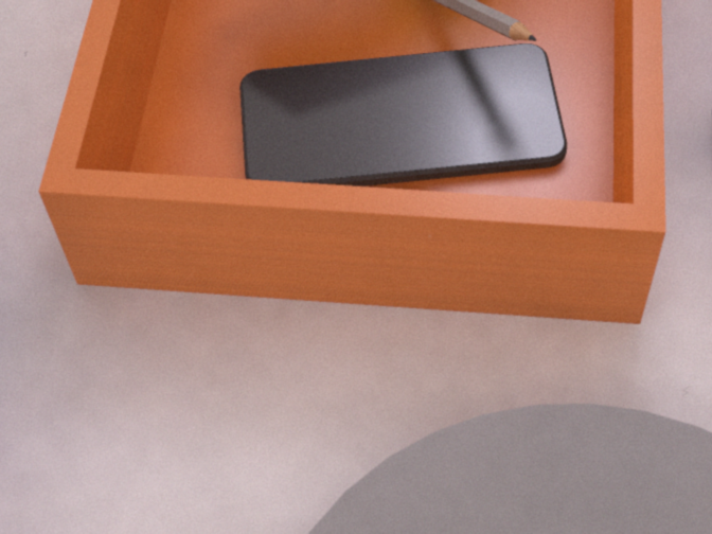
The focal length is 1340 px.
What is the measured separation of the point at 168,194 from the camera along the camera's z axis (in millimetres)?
560

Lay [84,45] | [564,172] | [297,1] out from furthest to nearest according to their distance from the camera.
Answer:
[297,1] > [564,172] > [84,45]

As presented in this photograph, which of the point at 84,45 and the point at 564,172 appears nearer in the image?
the point at 84,45

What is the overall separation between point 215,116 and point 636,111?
0.707 feet

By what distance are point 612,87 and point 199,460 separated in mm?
279

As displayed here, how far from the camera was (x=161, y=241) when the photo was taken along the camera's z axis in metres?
0.586

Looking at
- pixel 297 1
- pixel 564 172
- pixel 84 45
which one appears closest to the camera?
pixel 84 45

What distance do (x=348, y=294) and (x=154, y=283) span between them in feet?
0.296

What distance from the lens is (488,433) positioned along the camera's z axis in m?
0.555

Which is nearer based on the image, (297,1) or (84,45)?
(84,45)

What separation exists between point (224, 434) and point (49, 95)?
217 millimetres

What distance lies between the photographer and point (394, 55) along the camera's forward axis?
68.9 centimetres

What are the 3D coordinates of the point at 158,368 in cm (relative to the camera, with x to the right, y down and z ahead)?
(-8.9, 4.5, 60.1)

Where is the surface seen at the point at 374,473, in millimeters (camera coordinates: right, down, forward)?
(8, 84, 545)

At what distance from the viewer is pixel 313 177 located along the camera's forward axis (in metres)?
0.640

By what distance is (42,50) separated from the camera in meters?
0.705

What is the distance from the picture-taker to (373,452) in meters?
0.575

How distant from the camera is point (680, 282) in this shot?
2.013 ft

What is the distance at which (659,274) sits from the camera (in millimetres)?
616

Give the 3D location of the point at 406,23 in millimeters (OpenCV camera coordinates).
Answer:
(26, -127, 701)

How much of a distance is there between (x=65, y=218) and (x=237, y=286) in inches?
3.32

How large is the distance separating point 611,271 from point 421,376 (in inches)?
3.77
